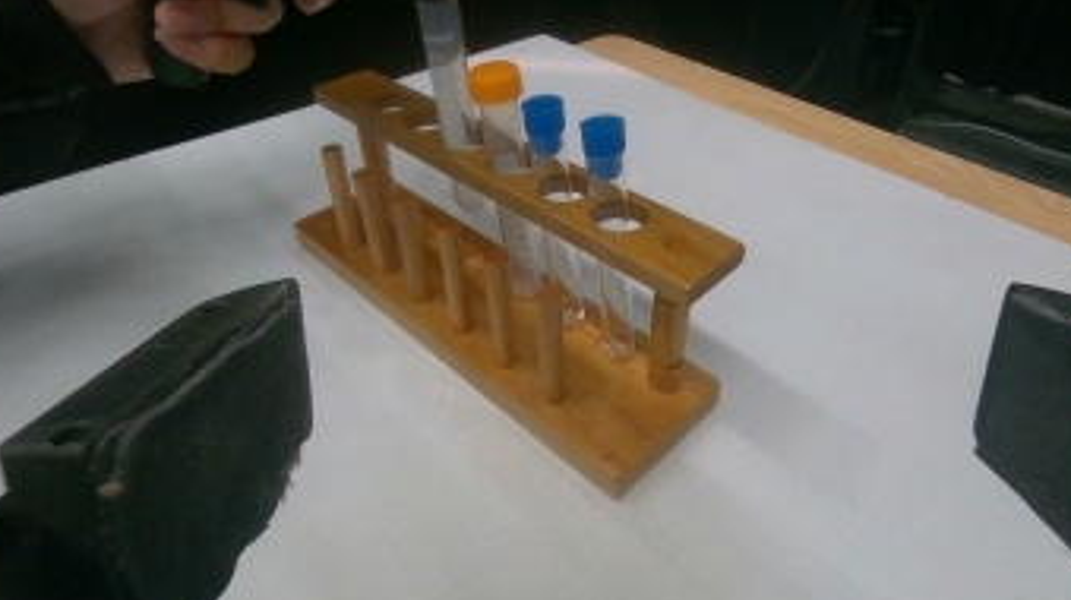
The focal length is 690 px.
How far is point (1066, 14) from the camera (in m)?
1.793
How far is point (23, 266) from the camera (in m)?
0.379
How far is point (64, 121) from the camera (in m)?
0.322
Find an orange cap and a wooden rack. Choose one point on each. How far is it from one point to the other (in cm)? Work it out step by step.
Orange cap: pixel (494, 77), depth: about 26.8 cm
Wooden rack: pixel (608, 408), depth: about 27.8 cm
Gap across the image: about 13.9 cm
Depth gap = 27.8 - 26.8 = 1.0 cm
Distance = sqrt(gap across the image^2 + depth gap^2) = sqrt(13.9^2 + 1.0^2) = 13.9 cm
